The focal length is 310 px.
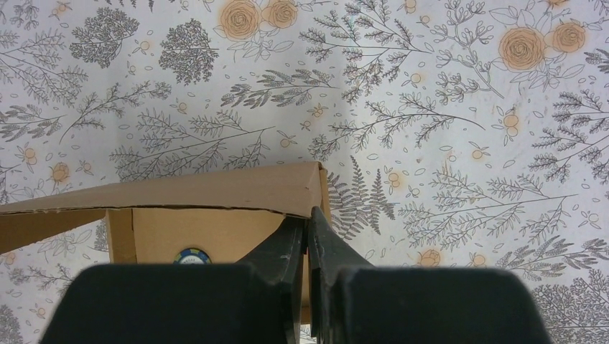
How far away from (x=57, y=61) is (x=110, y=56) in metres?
0.057

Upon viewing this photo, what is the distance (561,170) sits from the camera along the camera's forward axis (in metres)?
0.278

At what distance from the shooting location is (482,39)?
0.281 m

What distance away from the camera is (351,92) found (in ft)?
0.955

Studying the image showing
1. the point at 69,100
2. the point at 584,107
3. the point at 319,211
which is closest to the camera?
the point at 319,211

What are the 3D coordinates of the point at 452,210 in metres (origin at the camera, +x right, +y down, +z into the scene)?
(0.134, 0.032, 0.286)

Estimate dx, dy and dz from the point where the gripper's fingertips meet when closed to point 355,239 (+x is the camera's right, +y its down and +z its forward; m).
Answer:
(0.046, 0.042, 0.144)

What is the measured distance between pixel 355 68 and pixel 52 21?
0.310 m

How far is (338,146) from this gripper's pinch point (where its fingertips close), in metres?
0.153

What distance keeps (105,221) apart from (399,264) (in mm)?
276

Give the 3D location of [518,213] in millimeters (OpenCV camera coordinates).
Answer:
(193, 35, 281)

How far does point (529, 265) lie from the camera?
0.281m

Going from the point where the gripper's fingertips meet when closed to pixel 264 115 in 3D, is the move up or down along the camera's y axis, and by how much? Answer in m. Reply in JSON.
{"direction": "up", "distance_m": 0.076}

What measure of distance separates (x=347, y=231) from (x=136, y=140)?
227 mm

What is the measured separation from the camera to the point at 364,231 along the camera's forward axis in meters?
0.292

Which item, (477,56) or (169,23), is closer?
(477,56)

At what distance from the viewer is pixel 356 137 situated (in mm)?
291

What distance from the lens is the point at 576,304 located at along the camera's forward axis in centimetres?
27.9

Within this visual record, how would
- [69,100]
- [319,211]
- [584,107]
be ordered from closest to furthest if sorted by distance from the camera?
[319,211], [584,107], [69,100]

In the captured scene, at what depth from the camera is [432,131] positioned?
0.286m

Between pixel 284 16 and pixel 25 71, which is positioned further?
pixel 25 71

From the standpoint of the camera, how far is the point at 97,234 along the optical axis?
0.313 metres

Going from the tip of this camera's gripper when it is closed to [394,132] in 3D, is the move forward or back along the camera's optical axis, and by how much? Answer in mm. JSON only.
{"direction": "forward", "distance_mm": 139}

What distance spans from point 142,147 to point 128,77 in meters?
0.073

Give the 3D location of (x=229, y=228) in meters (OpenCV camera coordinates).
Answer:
(-0.075, 0.051, 0.298)

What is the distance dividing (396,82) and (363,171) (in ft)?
0.292
